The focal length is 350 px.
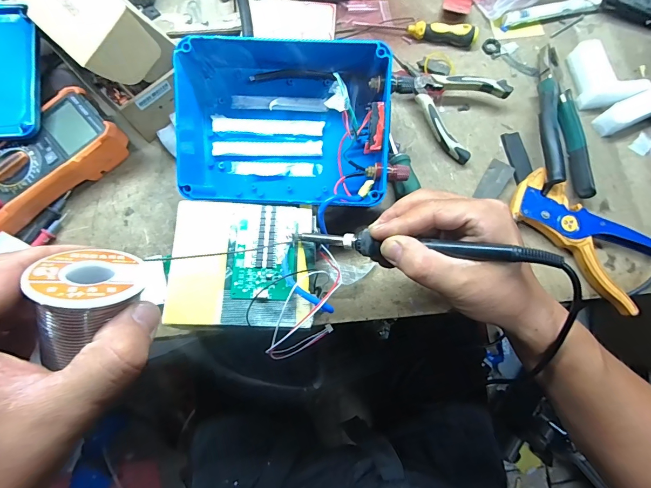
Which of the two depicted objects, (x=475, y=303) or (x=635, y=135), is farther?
(x=635, y=135)

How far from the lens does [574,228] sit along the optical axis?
36.8cm

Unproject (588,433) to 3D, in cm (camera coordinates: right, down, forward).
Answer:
(22.2, 16.0, 29.4)

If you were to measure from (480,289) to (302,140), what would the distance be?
0.800 ft

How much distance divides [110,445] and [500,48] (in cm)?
122.3

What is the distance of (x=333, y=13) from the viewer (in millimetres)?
465

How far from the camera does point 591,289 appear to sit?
37.4 centimetres

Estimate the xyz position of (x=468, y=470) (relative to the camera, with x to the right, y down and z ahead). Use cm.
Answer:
(19.0, 30.2, 46.5)

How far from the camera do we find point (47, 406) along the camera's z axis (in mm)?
150

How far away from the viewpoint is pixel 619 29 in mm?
459

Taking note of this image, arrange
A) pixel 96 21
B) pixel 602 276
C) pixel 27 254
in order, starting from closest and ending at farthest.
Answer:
1. pixel 27 254
2. pixel 96 21
3. pixel 602 276

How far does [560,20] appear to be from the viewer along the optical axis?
1.549 ft

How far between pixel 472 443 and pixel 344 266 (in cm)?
34.3

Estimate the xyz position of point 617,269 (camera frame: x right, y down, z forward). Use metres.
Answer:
(0.320, 0.027, 0.382)

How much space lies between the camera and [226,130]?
38.6 centimetres

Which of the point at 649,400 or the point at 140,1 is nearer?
the point at 649,400

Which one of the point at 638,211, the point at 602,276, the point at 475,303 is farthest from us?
the point at 638,211

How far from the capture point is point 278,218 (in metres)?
0.332

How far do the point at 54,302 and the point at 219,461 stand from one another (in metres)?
0.419

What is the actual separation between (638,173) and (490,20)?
0.266 metres

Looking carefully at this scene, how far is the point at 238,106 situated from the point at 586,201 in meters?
0.411

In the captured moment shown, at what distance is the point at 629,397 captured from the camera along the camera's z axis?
27.3cm

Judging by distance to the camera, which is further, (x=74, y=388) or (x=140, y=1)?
(x=140, y=1)
